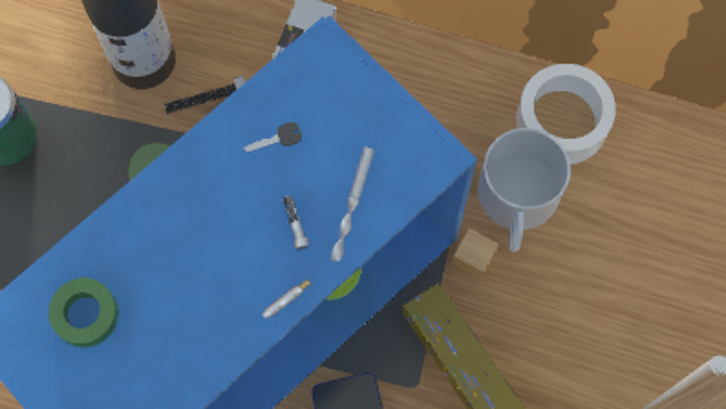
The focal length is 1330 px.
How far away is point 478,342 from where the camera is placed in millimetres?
1409

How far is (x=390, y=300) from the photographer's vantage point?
4.785ft

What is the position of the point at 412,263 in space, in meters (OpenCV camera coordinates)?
(0.054, 0.065, 1.465)

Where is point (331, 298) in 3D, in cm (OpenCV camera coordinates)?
(-3.3, 10.0, 141.7)

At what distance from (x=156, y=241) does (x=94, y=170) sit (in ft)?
1.125

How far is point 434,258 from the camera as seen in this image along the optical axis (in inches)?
57.74

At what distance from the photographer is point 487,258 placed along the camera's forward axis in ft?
4.721

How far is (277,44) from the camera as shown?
1.550 meters

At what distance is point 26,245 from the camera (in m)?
1.477

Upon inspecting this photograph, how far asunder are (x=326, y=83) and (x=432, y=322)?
317 millimetres

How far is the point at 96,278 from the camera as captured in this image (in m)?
1.180

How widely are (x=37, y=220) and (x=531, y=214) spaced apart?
55.0 centimetres

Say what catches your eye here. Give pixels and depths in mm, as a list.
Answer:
- block [474,254]: 1440 mm

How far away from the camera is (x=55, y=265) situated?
1.184 metres
